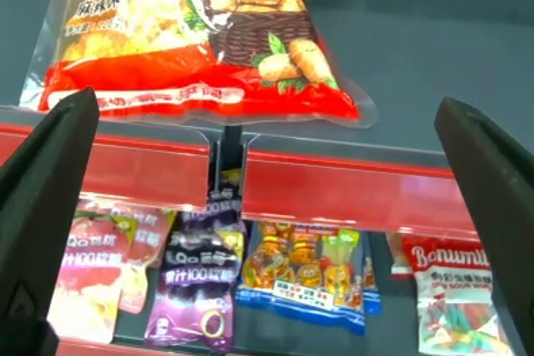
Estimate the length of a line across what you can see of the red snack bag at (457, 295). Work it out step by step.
Actual size ≈ 9.6 cm
Endpoints: (418, 302), (490, 291)
Size in pixels = √((490 - 418)² + (302 - 291)²) = 73 px
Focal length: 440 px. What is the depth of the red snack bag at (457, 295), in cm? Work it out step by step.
Depth = focal length × actual size / size in pixels = 440 × 9.6 / 73 = 57.9 cm
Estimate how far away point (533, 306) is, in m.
0.082
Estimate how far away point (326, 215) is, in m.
0.253
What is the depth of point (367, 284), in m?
0.592
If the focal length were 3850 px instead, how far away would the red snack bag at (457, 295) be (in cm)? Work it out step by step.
Depth = focal length × actual size / size in pixels = 3850 × 9.6 / 73 = 506.3 cm
